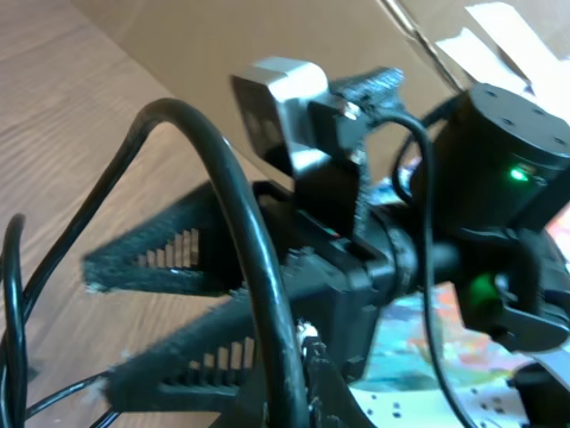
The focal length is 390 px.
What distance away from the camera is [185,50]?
76.7 cm

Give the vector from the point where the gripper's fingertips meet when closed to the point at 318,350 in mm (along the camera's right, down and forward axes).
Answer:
(4, -6, -15)

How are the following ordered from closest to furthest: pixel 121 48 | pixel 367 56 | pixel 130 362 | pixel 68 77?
pixel 130 362
pixel 68 77
pixel 367 56
pixel 121 48

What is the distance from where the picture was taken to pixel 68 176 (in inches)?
21.95

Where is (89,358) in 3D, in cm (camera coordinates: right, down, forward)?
(-22.7, 16.8, 45.5)

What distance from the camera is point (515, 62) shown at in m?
0.673

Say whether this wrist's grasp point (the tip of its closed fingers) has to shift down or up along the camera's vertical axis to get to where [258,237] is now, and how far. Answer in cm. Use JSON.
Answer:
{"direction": "up", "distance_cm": 2.9}

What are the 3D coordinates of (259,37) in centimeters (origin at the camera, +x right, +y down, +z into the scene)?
(-4.7, -33.2, 72.7)

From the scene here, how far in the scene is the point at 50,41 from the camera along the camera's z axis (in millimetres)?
665

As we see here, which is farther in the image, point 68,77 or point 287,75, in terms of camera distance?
point 68,77

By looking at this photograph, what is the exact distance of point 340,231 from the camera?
0.564 ft

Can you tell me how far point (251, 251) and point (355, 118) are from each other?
3.34 inches

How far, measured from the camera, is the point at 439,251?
210 mm

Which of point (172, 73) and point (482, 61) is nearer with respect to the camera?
point (482, 61)

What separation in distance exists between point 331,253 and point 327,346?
35mm

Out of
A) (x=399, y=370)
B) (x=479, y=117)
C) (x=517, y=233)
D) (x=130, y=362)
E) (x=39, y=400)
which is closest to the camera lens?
(x=130, y=362)

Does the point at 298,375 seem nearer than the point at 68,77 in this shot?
Yes

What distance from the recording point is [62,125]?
1.950 ft

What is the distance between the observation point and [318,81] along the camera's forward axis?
0.472 ft

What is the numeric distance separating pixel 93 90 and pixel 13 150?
203 mm

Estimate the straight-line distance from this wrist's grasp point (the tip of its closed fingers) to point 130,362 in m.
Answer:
0.059

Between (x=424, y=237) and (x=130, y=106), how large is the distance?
0.662 meters

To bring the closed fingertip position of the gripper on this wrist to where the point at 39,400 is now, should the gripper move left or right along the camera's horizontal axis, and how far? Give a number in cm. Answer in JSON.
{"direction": "left", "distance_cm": 25.5}

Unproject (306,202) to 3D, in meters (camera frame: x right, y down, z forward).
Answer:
(0.011, -0.005, 0.182)

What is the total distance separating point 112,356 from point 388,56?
65.7cm

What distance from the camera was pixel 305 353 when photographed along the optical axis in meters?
0.079

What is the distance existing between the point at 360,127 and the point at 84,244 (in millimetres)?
485
